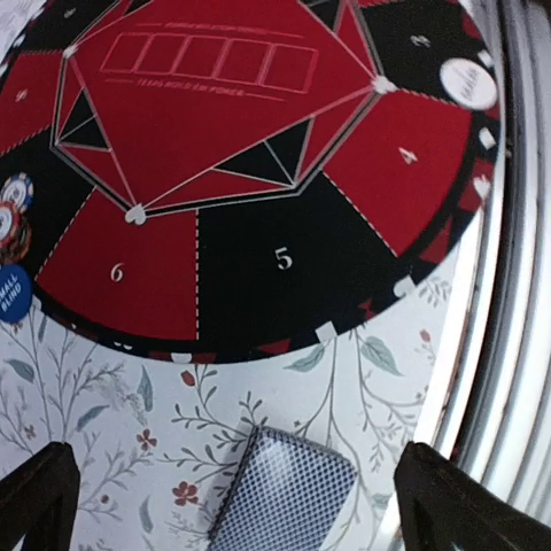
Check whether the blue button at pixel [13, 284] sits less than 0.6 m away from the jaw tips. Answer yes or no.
Yes
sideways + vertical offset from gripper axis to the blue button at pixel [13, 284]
Left by 0.179 m and down by 0.043 m
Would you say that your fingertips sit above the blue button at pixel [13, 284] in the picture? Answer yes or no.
No
